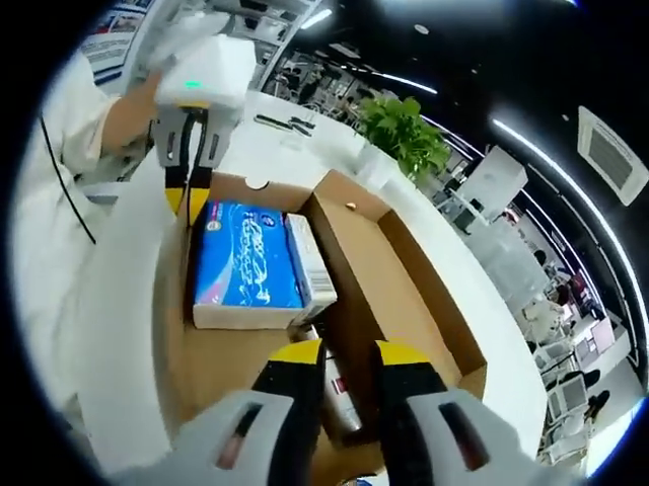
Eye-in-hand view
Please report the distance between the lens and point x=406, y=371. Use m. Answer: It's about 0.072 m away.
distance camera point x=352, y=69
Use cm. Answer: That's 388.1 cm.
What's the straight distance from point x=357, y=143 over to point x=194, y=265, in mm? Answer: It's about 1238 mm.
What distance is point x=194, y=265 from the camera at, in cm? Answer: Somewhere near 19.5 cm.
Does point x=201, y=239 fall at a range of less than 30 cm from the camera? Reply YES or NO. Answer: YES.
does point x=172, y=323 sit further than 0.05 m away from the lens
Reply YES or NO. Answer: YES.
